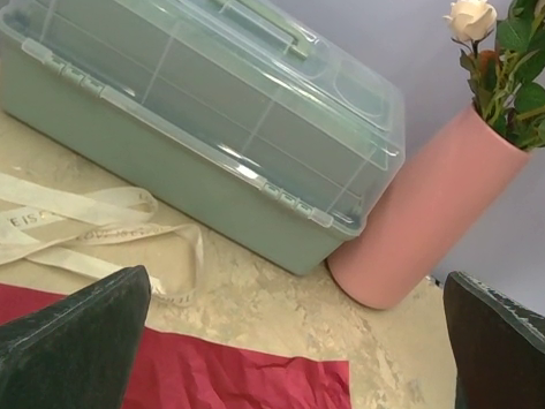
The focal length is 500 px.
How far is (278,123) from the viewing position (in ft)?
1.630

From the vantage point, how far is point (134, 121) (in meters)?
0.518

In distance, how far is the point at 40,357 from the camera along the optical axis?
0.094 meters

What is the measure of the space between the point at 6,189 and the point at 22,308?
135 mm

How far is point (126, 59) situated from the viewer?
0.492 m

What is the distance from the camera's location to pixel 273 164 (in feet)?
1.711

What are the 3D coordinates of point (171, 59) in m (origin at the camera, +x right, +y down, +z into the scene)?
(-0.095, -0.139, 0.485)

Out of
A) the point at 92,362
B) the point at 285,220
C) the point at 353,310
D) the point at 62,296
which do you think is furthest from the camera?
the point at 353,310

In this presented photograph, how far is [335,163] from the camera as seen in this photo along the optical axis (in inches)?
19.97

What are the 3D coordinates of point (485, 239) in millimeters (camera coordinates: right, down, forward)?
(337, 54, 754)

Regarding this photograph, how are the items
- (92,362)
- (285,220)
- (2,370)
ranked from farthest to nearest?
1. (285,220)
2. (92,362)
3. (2,370)

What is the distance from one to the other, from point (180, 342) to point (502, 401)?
1.342ft

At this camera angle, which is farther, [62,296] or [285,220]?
[285,220]

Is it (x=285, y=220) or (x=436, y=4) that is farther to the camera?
(x=436, y=4)

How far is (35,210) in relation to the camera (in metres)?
0.503

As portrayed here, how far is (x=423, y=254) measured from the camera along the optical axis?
22.80 inches

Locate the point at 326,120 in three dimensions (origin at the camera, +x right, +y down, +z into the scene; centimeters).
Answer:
(5.5, -8.3, 48.7)

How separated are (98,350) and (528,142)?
501mm

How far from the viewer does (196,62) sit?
481 mm

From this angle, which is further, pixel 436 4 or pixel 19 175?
pixel 436 4

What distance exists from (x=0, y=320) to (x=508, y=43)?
48.6cm

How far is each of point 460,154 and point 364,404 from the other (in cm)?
28.8

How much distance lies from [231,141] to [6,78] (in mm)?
241
